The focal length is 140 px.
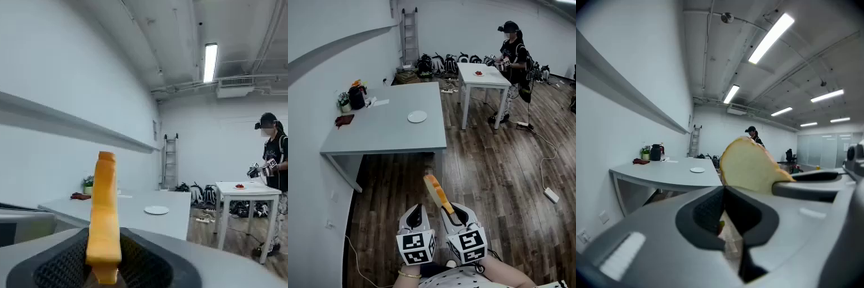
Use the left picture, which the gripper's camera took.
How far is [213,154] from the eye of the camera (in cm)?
366.9

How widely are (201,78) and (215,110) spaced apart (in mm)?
968

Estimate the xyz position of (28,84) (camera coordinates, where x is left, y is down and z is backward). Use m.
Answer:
(0.694, -0.394, -0.666)

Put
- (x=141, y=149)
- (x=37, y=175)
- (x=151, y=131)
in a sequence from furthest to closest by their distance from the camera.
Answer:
(x=151, y=131) > (x=141, y=149) > (x=37, y=175)

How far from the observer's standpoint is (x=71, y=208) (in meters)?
0.773

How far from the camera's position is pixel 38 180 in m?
0.793

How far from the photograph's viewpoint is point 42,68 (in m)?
0.769

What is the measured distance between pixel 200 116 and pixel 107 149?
10.097 feet

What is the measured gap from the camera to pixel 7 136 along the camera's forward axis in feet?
1.965

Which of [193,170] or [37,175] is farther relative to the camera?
[193,170]

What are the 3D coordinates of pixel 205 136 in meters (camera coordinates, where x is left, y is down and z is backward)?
(-1.619, -0.207, -3.799)

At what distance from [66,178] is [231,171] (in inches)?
148.64

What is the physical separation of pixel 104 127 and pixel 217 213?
6.121 feet

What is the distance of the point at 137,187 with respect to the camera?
2.491 meters

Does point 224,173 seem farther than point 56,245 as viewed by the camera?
Yes

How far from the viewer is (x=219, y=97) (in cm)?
367.7

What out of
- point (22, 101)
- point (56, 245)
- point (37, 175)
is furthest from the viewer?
point (37, 175)

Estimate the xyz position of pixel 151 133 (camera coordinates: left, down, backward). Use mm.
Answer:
(-170, -230, -3211)

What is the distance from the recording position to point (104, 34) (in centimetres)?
165.9

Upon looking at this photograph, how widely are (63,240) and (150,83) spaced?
141.80 inches

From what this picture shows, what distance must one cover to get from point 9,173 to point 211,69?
3.182 meters

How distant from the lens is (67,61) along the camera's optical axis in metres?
0.998

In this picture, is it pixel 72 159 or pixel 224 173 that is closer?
pixel 72 159
